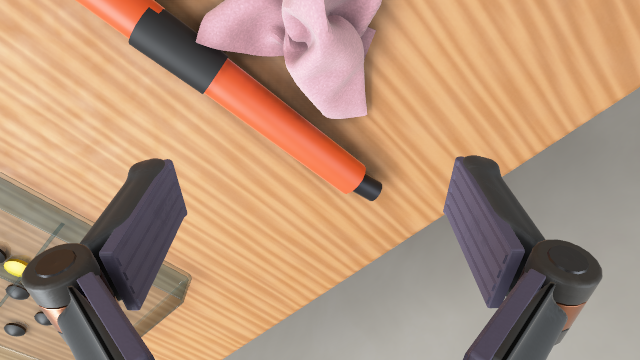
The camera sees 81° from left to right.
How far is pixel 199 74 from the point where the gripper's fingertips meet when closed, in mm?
279

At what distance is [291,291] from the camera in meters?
0.636

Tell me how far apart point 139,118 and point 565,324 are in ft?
1.515

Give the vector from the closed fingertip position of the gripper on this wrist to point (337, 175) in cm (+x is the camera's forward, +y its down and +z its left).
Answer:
(30.4, -0.7, -2.3)

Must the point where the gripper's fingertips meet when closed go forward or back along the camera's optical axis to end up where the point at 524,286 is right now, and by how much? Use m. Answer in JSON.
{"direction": "back", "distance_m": 0.052}

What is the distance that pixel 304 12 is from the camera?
12.26 inches

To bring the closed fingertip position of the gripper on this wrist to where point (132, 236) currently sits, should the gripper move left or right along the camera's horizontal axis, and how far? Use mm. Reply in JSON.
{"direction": "left", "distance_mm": 49}

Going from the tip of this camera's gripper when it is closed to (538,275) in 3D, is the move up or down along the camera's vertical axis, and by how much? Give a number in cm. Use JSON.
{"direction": "down", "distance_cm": 2.0}

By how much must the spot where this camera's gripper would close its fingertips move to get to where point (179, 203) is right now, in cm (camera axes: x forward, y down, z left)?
(-0.2, 0.7, 4.8)

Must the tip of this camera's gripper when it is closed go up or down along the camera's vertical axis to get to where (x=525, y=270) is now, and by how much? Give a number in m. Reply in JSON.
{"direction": "down", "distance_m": 0.021}

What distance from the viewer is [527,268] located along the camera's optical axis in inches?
3.69

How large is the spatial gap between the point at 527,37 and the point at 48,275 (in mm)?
448

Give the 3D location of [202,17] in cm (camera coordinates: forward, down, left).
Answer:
(38.1, -16.5, 11.9)

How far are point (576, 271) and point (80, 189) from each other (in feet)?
1.872

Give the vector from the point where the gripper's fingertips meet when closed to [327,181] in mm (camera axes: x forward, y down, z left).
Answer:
(320, 0, -11)

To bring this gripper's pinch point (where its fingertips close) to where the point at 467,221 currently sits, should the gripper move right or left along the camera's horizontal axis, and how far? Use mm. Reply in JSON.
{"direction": "right", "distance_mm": 49}

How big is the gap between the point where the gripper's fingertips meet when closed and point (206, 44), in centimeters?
28.6

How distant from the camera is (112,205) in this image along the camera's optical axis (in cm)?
10.9

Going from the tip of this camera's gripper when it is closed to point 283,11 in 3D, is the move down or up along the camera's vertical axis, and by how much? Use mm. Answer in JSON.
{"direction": "up", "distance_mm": 154}

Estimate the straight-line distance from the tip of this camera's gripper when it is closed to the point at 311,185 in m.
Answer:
0.369
